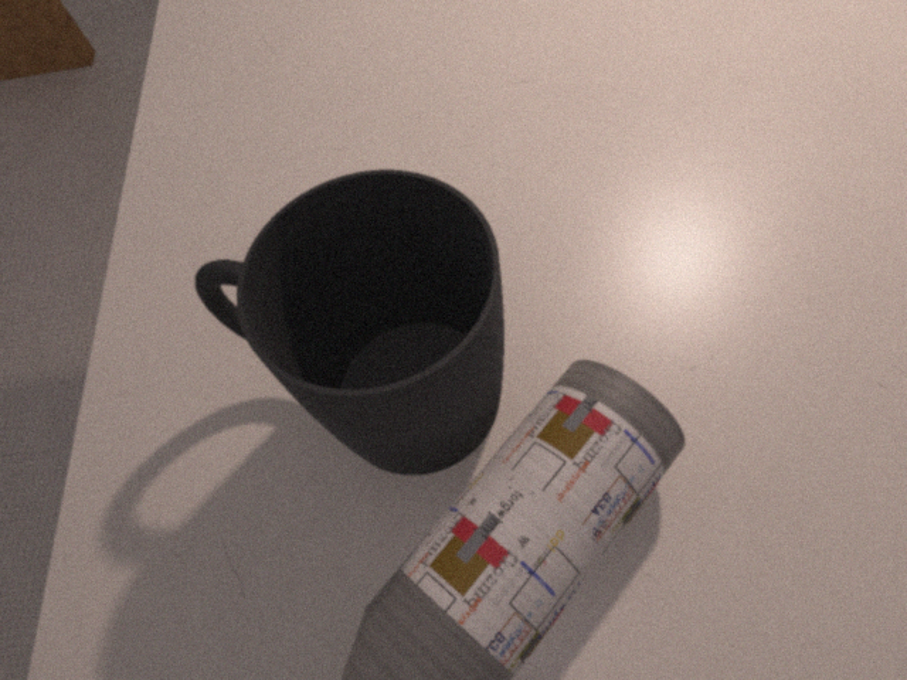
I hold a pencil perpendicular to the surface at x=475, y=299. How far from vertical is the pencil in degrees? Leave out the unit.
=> 86
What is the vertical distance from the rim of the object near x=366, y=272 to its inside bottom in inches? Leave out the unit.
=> 4.1
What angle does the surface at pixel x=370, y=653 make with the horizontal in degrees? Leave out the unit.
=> 37
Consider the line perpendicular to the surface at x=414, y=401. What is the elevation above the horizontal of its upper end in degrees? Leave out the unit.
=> 1
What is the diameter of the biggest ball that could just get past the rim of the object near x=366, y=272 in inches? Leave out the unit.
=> 3.4
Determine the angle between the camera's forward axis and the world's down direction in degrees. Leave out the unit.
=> 29
